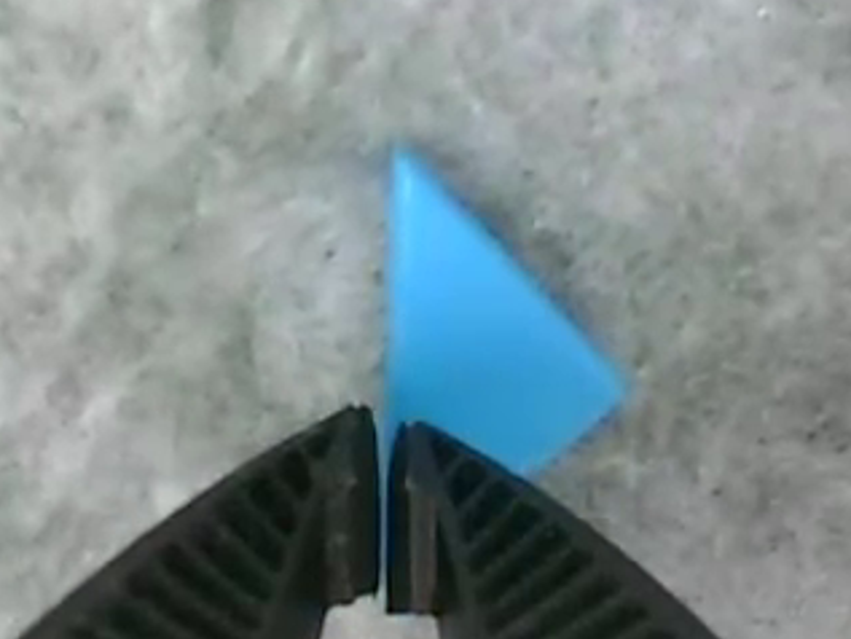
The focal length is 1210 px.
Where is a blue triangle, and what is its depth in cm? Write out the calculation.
Location: (492, 366)
Edge pixels: (387, 391), (520, 266)
Size in pixels = √((520 − 387)² + (391 − 266)²) = 183 px
Physical size ≈ 1.9 cm
Depth = focal length × physical size ÷ size in pixels = 1210 × 1.9 ÷ 183 = 12.6 cm
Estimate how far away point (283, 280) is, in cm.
12.5
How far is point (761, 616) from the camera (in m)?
0.141
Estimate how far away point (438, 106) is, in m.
0.121
